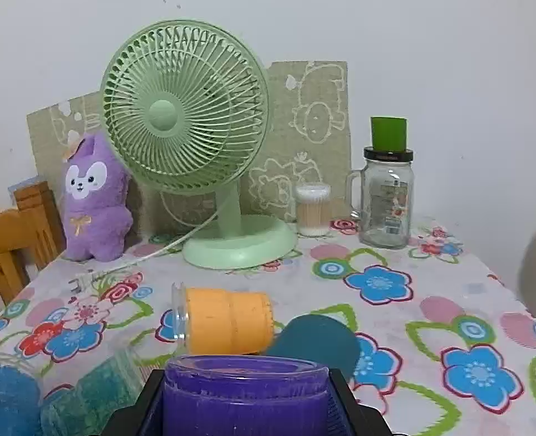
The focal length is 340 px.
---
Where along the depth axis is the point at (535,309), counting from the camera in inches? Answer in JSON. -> {"value_in": 27.2}
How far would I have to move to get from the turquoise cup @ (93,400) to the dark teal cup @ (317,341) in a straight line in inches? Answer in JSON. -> {"value_in": 6.1}
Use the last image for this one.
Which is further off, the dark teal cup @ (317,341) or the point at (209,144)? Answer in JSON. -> {"value": "point at (209,144)"}
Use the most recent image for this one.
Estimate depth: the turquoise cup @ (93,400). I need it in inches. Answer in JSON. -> {"value_in": 6.5}
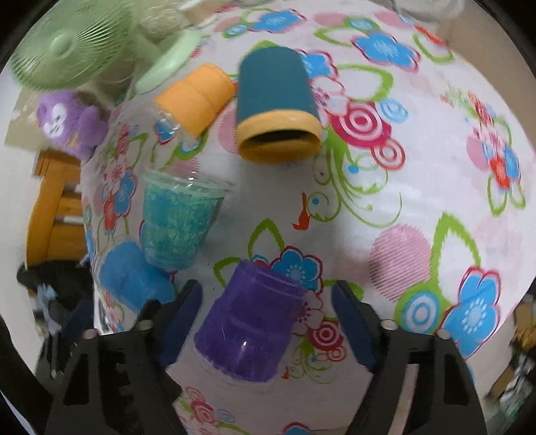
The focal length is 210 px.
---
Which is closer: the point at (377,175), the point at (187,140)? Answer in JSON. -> {"value": "point at (377,175)"}
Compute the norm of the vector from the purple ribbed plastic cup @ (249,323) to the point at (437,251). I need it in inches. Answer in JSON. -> {"value_in": 6.1}
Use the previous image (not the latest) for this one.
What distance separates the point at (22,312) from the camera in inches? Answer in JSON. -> {"value_in": 15.0}
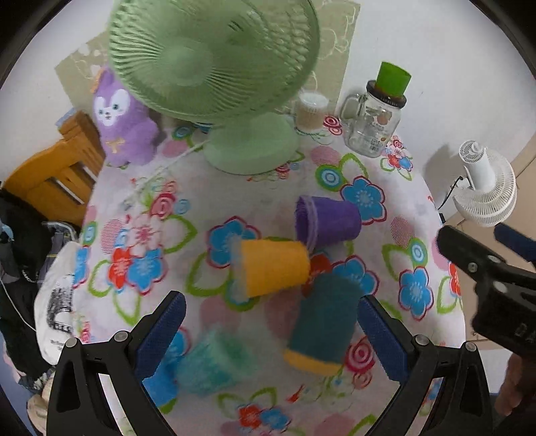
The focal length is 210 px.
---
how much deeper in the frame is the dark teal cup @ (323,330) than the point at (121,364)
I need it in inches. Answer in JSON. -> {"value_in": 5.5}
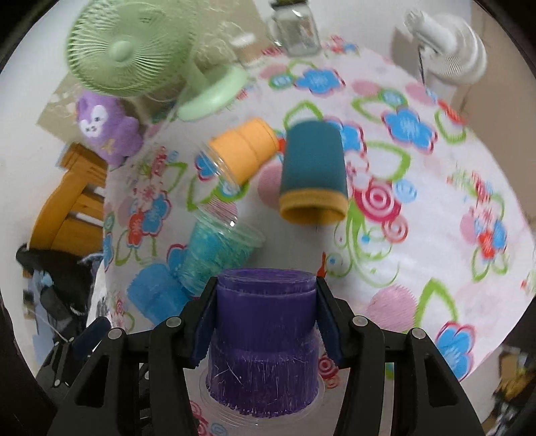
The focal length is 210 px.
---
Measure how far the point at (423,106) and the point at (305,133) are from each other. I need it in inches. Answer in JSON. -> {"value_in": 8.8}
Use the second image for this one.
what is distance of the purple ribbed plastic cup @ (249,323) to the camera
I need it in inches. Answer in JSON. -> {"value_in": 4.6}
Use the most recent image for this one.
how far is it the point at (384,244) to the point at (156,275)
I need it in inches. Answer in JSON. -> {"value_in": 10.0}
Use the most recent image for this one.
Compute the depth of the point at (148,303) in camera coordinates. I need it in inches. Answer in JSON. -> {"value_in": 7.6}
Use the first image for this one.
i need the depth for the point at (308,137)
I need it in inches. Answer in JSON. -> {"value_in": 22.8}
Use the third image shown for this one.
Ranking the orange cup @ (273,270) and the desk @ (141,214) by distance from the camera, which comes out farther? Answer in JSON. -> {"value": "desk"}
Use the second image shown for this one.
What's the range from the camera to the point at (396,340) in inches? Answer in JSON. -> {"value_in": 2.4}
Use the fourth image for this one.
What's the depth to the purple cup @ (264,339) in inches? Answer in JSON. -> {"value_in": 3.1}
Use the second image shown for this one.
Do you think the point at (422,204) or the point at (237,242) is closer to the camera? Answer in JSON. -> {"value": "point at (422,204)"}
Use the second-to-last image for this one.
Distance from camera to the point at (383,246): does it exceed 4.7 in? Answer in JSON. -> {"value": true}
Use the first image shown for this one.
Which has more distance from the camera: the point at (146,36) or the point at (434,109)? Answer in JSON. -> {"value": "point at (434,109)"}
